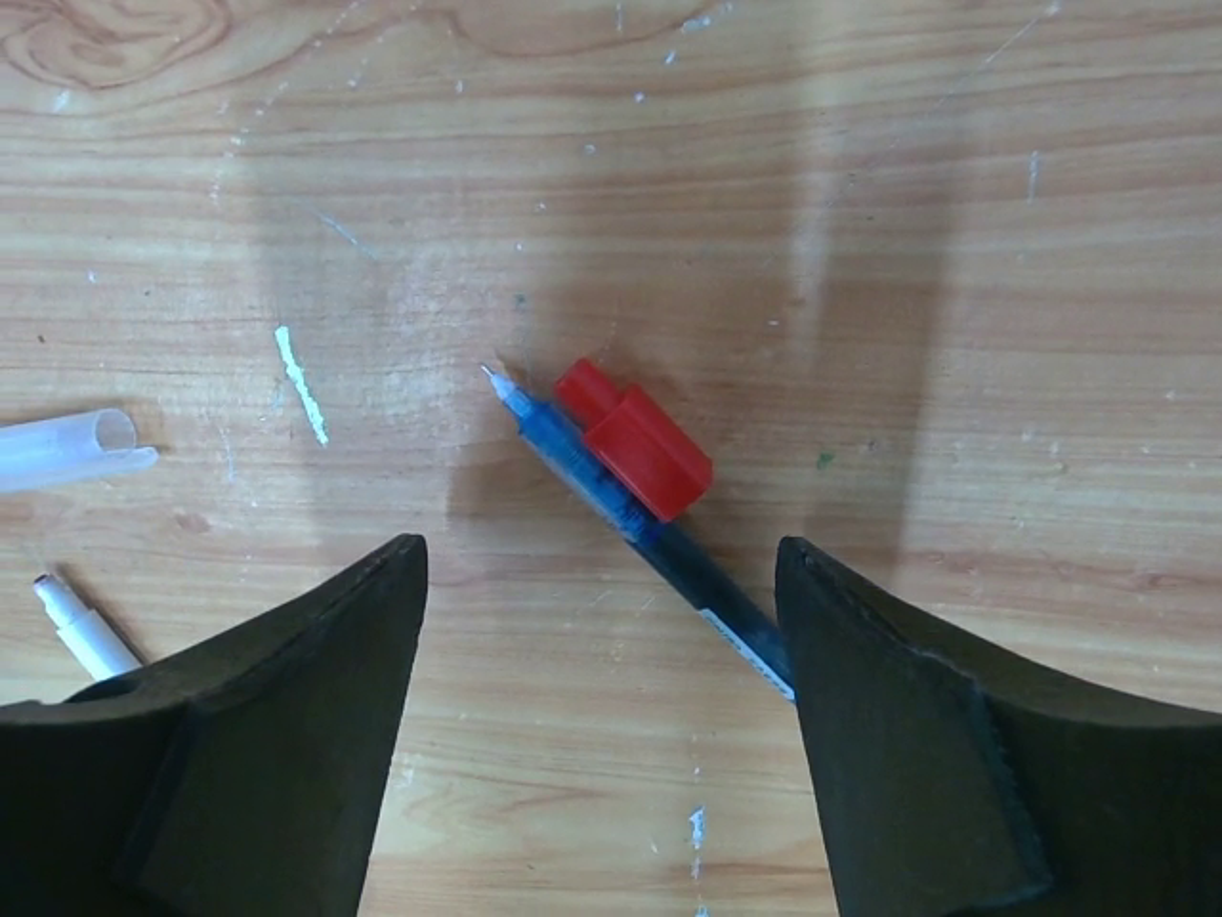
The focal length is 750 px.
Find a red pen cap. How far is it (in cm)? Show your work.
Location: (634, 438)
Edges: (568, 371), (696, 499)
Size in the image = sqrt((696 - 568)^2 + (499 - 371)^2) = 181 px
True size ≈ 3.4 cm
Depth = focal length * true size / size in the image = 750 * 3.4 / 181 = 14.1 cm
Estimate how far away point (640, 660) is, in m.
0.170
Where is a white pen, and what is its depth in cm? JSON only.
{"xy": [86, 635], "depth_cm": 17.9}
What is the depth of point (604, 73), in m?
0.126
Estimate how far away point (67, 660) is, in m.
0.192
